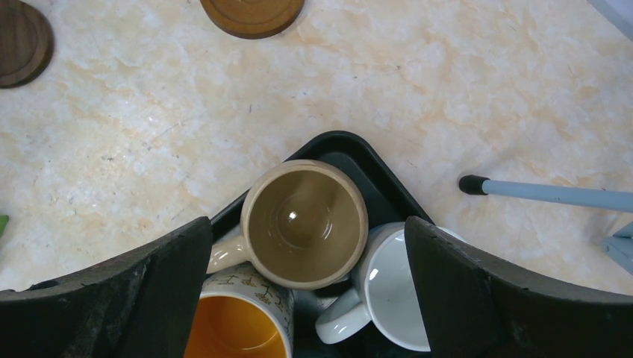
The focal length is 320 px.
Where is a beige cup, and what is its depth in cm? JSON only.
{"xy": [298, 250], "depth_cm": 29.0}
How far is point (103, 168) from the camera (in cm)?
30.8
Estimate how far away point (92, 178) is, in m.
0.31
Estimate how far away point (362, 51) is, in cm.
33.2
